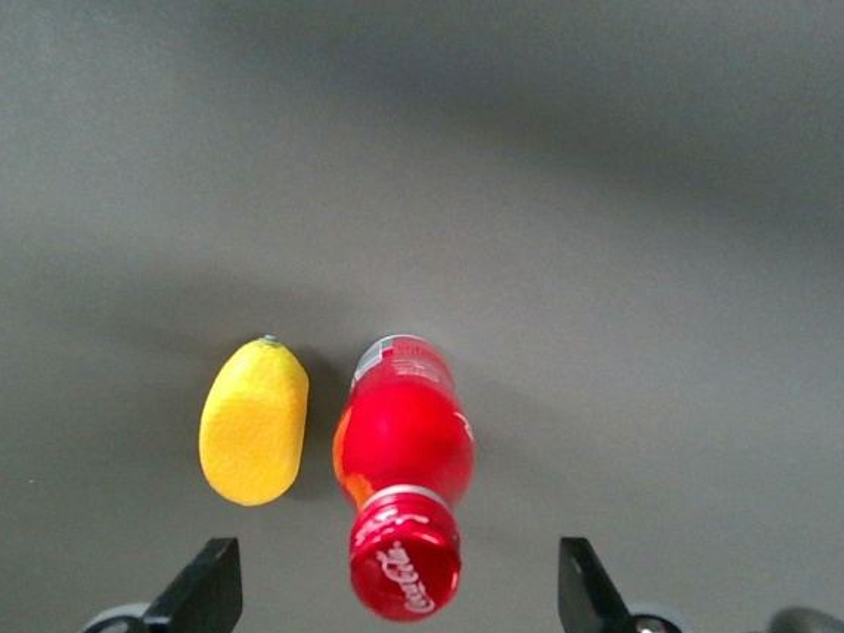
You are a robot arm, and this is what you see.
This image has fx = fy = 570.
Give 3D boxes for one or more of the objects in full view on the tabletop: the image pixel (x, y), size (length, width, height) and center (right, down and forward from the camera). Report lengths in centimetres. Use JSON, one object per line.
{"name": "red plastic bottle", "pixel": [403, 441], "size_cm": [4.6, 4.2, 16.6], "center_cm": [-0.7, 3.9, 21.6]}
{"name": "yellow lemon", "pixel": [251, 427], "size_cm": [7.4, 4.4, 4.3], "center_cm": [-7.8, 4.9, 27.5]}

